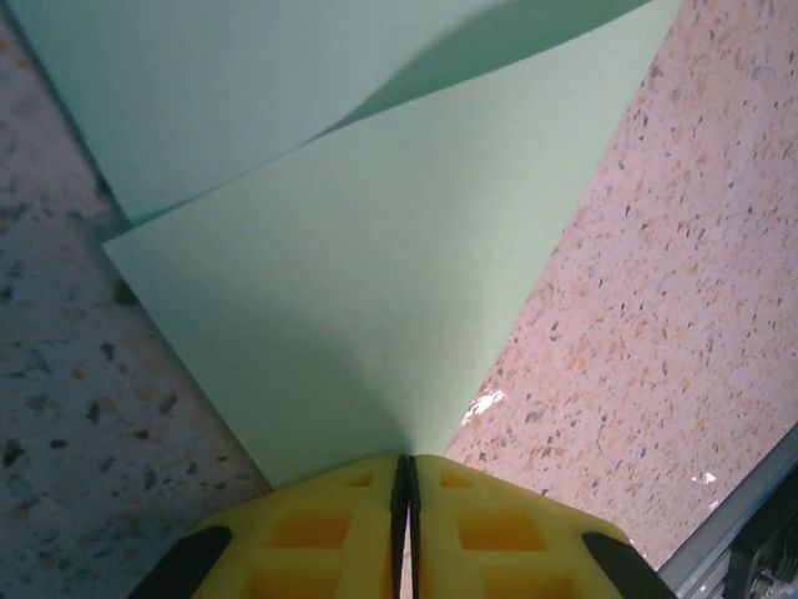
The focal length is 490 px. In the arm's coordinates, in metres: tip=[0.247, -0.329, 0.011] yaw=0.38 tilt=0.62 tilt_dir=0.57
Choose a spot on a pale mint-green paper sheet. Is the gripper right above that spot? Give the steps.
Pale mint-green paper sheet: pixel (339, 292)
Going straight down, the gripper lands at: (401, 473)
Offset right in the image ≈ -0.011 m
Offset up in the image ≈ 0.040 m
Image right, in the arm's axes = (cos(yaw), sin(yaw)) = (cos(0.38), sin(0.38)) = (0.929, 0.371)
Image up, in the arm's axes = (-sin(yaw), cos(yaw)) = (-0.371, 0.929)
Move = offset right × image right + offset up × image up = -0.011 × (0.929, 0.371) + 0.040 × (-0.371, 0.929) = (-0.025, 0.033) m
New position = tip + move = (0.247, -0.329) + (-0.025, 0.033) = (0.222, -0.296) m
Length of the move = √((-0.025)² + 0.033²) = 0.041 m
Lined up (within 0.02 m)? 0.041 ≥ 0.02, so no
